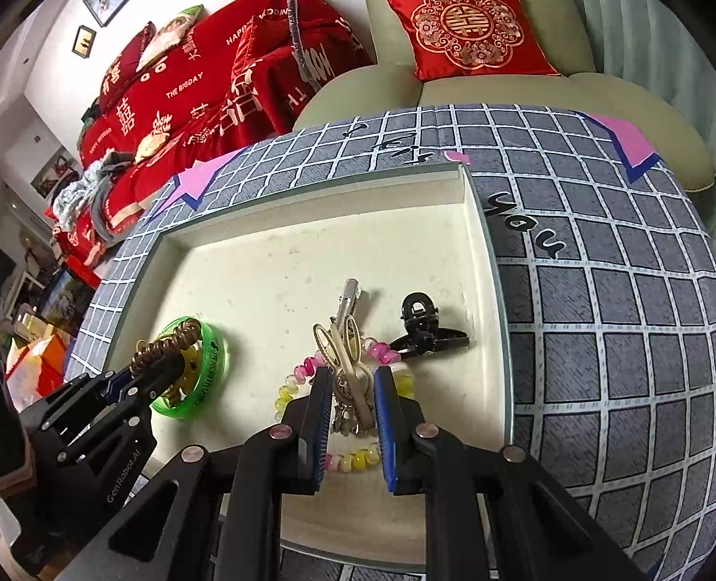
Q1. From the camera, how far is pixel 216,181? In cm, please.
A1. 34.6 cm

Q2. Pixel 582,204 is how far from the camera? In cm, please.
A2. 16.2 cm

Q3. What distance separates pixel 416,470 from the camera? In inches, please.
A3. 2.5 in

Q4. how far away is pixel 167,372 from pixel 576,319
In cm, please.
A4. 24.3 cm

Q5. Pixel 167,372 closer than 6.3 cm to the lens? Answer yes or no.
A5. no

